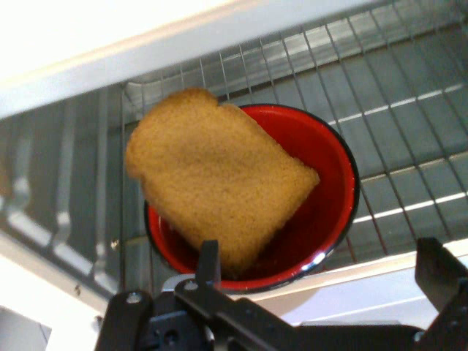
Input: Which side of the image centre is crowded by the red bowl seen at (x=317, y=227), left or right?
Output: Right
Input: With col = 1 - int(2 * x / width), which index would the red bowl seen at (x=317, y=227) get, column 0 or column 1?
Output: Column 0
